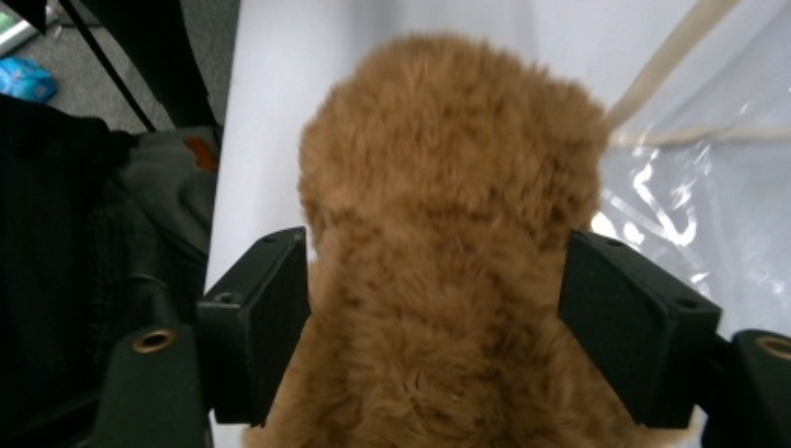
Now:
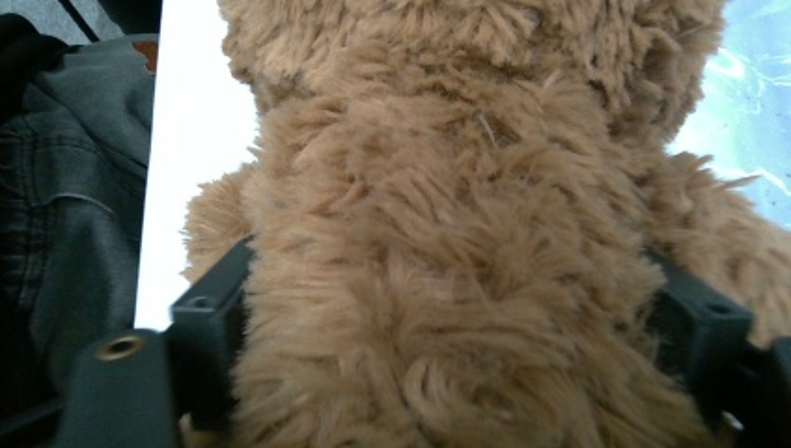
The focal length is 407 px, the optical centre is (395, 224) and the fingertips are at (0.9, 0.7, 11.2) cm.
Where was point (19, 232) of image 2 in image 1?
[98, 304]
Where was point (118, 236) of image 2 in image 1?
[170, 307]
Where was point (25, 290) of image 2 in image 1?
[98, 352]
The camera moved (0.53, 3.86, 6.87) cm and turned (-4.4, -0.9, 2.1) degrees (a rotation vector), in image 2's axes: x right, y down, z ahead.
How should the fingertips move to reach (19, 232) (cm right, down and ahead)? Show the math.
In image 1: (98, 304)
Lens distortion: small
Corrected for the turn = (98, 304) rotated by (4.4, 0.9, -2.1) degrees = (114, 282)
Disparity in x = 114 - 19 = 95 px
Pixels from centre = 114 - 395 = -281 px
Depth = (focal length * move right - pixels from centre * move ahead) / disparity = (407 * 0.53 - (-281) * 6.87) / 95 = (215.71 - (-1930.47)) / 95 = 2146.18 / 95 = 22.6 cm
Right of the camera ≈ -21.1 cm
Down from the camera ≈ 0.5 cm
From the fingertips = (right, down, depth) - fingertips = (-21.1, 0.5, 22.6) - (0.9, 0.7, 11.2) = (-22.0, -0.2, 11.4) cm
If I closed now, would that point be between the fingertips? no
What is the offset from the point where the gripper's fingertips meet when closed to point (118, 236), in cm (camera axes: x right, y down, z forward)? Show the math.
In image 1: (170, 307)
Lens distortion: small
Corrected for the turn = (170, 307) rotated by (4.4, 0.9, -2.1) degrees = (184, 282)
Disparity in x = 184 - 118 = 66 px
Pixels from centre = 184 - 395 = -211 px
Depth = (focal length * move right - pixels from centre * move ahead) / disparity = (407 * 0.53 - (-211) * 6.87) / 66 = (215.71 - (-1449.57)) / 66 = 1665.28 / 66 = 25.2 cm
Right of the camera ≈ -17.3 cm
Down from the camera ≈ 0.7 cm
From the fingertips = (right, down, depth) - fingertips = (-17.3, 0.7, 25.2) - (0.9, 0.7, 11.2) = (-18.2, 0.0, 14.0) cm
If I closed now, would that point be between the fingertips? no
